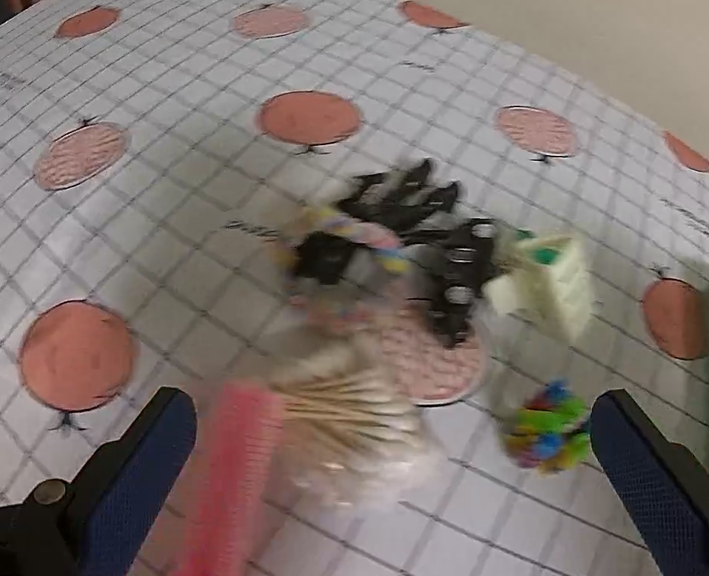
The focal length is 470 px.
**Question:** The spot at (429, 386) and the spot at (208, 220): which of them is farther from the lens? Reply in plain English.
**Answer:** The spot at (208, 220), it's more distant.

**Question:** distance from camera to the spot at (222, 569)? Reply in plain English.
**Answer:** Its depth is about 5.7 inches.

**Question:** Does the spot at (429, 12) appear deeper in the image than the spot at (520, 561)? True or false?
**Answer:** True.

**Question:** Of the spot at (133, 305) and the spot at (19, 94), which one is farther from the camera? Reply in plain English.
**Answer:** It's the spot at (19, 94).

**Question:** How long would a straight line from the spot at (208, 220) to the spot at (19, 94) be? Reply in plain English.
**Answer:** 9.7 inches or so.

